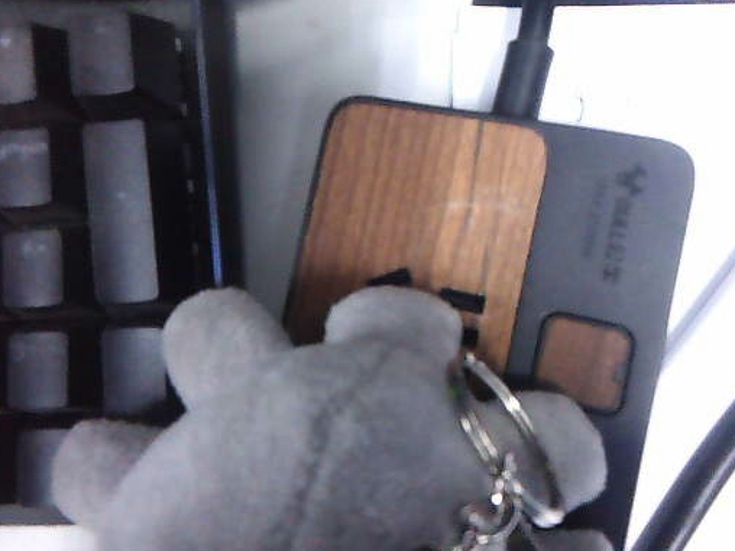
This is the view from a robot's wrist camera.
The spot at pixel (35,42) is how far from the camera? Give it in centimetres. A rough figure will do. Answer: ~12cm
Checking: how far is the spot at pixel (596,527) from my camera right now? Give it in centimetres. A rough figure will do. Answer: ~11cm
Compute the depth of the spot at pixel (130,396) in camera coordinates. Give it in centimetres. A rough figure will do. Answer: ~13cm
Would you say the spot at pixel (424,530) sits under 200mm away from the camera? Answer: yep
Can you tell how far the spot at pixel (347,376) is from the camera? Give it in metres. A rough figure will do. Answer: ~0.08m
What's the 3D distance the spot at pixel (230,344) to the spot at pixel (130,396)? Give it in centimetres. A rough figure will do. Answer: ~3cm
